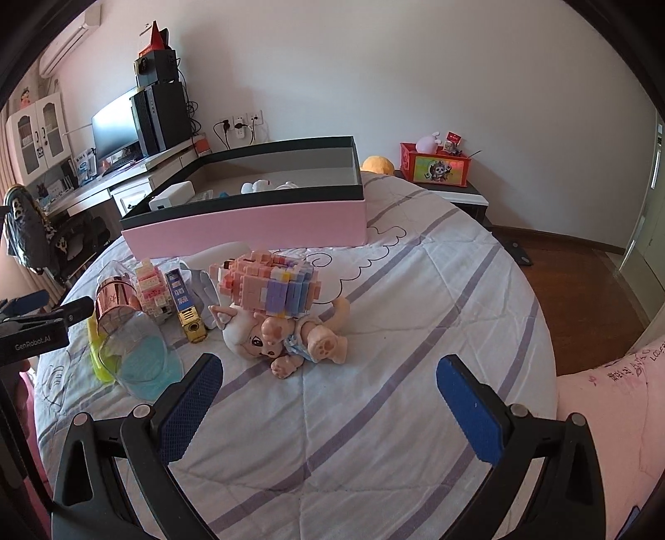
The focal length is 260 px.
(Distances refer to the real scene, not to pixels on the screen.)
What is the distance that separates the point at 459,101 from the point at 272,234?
1.392 m

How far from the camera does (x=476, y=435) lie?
0.066m

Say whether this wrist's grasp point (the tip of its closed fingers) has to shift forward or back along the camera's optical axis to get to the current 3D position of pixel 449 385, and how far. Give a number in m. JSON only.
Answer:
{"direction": "back", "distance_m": 0.036}

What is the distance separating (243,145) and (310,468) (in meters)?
1.477

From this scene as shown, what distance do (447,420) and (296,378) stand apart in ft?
0.292

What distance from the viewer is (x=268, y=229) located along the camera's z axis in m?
0.225

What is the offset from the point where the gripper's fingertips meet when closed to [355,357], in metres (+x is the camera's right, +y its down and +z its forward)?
(0.016, 0.007, 0.019)

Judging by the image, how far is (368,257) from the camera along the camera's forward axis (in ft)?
0.710

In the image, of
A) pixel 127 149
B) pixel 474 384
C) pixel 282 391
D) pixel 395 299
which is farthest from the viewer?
pixel 127 149

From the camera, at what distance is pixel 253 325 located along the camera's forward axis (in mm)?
134

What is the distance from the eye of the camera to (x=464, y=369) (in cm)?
8.9

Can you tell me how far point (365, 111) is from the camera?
1.079 metres

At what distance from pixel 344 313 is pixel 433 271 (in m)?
0.093

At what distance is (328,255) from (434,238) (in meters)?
0.104

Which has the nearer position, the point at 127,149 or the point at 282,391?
the point at 282,391

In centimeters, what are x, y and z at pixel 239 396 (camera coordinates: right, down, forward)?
(-5.1, 6.6, 13.4)

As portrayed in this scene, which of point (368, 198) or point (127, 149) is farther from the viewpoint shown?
point (127, 149)

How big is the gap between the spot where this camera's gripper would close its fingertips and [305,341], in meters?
0.015

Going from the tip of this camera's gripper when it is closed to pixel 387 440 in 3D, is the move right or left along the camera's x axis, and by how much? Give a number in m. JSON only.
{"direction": "right", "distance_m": 0.029}

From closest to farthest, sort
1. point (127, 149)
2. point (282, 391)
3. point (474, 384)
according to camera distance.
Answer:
point (474, 384)
point (282, 391)
point (127, 149)

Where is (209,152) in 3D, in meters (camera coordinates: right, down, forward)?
(-0.654, -0.731, 1.173)

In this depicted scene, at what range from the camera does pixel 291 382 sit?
0.458 ft

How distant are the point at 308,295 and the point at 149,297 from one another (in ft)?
0.404

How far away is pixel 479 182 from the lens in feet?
4.129

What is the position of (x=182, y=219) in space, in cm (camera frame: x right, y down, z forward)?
(-14.4, -6.4, 21.9)

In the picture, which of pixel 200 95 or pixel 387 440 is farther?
pixel 200 95

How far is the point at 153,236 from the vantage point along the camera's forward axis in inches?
9.18
